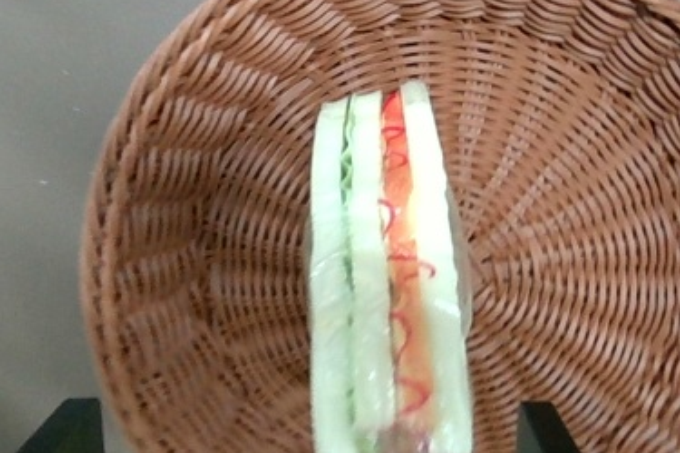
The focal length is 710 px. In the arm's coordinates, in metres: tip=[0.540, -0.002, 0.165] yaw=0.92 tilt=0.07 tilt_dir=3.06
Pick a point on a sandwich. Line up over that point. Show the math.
Sandwich: at (388, 279)
Spot straight below the gripper: (337, 325)
Offset right in the image: about 0.017 m
Offset up in the image: about 0.013 m
Image right, in the arm's axes = (cos(yaw), sin(yaw)) = (cos(0.92), sin(0.92)) = (0.606, 0.796)
Image up, in the arm's axes = (-sin(yaw), cos(yaw)) = (-0.796, 0.606)
Move = offset right * image right + offset up * image up = 0.017 * (0.606, 0.796) + 0.013 * (-0.796, 0.606) = (0.000, 0.021) m
Goal = tip + move = (0.540, -0.002) + (0.000, 0.021) = (0.540, 0.019) m
Distance to move = sqrt(0.000^2 + 0.021^2) = 0.021 m
Already lined up (within 0.02 m)? 0.021 >= 0.02, so no
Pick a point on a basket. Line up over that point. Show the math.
Basket: at (653, 232)
Spot straight below the gripper: (337, 325)
Offset right in the image: about 0.132 m
Offset up in the image: about 0.015 m
Image right, in the arm's axes = (cos(yaw), sin(yaw)) = (cos(0.92), sin(0.92)) = (0.606, 0.796)
Image up, in the arm's axes = (-sin(yaw), cos(yaw)) = (-0.796, 0.606)
Move = offset right * image right + offset up * image up = 0.132 * (0.606, 0.796) + 0.015 * (-0.796, 0.606) = (0.068, 0.114) m
Goal = tip + move = (0.540, -0.002) + (0.068, 0.114) = (0.608, 0.112) m
Distance to move = sqrt(0.068^2 + 0.114^2) = 0.133 m
Already lined up (within 0.02 m)? 0.133 >= 0.02, so no
